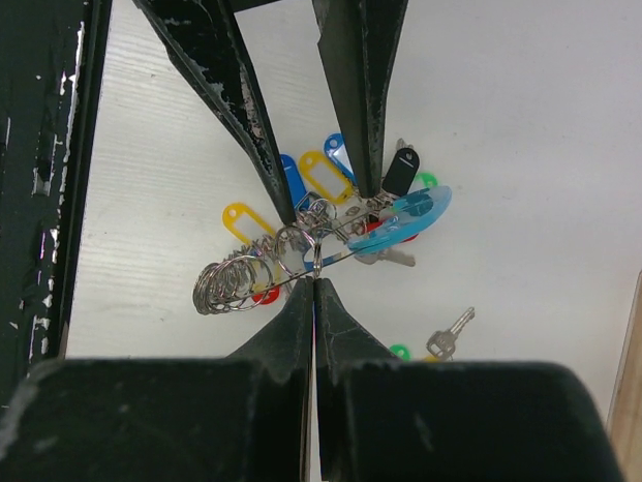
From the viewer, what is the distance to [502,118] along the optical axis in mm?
330

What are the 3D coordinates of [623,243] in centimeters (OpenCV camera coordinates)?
(27.4, 0.2, 36.2)

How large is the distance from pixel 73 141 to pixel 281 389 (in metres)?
0.303

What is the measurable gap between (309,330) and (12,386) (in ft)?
1.006

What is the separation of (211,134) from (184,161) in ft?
0.091

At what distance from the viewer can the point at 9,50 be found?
266 mm

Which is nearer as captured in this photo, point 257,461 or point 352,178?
point 257,461

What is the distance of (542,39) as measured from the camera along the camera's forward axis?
0.327 metres

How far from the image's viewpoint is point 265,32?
0.293m

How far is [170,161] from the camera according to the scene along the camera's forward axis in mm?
293

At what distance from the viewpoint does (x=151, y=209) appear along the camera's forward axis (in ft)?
0.966

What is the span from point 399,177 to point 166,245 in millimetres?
185

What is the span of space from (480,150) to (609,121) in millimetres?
124

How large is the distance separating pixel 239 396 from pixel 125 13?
325 millimetres

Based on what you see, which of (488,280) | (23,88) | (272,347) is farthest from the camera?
(488,280)

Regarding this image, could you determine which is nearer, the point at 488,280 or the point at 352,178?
the point at 352,178

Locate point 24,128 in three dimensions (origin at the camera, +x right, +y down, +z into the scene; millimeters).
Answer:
(-203, -77, 273)

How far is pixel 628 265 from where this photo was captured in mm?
365

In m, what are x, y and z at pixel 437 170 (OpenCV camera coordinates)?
(0.094, -0.057, 0.326)

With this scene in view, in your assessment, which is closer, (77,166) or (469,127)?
(77,166)

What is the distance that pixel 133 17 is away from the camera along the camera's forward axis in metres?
0.278

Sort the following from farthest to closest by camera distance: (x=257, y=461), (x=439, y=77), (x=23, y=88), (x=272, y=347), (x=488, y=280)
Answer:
1. (x=488, y=280)
2. (x=439, y=77)
3. (x=23, y=88)
4. (x=272, y=347)
5. (x=257, y=461)

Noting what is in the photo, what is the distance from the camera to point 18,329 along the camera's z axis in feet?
0.942
